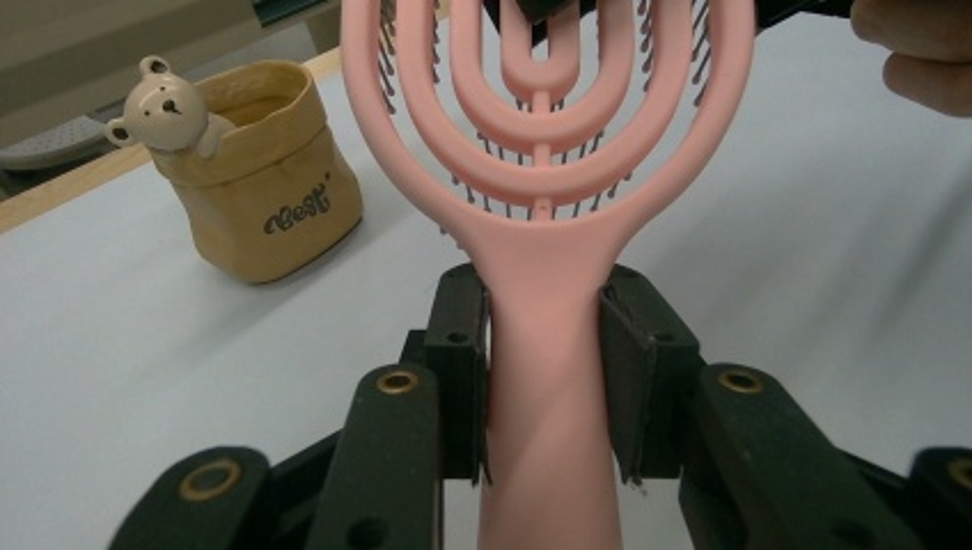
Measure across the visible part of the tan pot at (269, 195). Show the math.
Actual span ≈ 10.0 cm
Opposite edges: (212, 79), (304, 263)
Apparent span = sqrt((304 - 212)^2 + (263 - 79)^2) = 206 px
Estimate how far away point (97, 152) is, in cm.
156.5
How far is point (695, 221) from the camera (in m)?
0.238
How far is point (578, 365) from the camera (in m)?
0.079
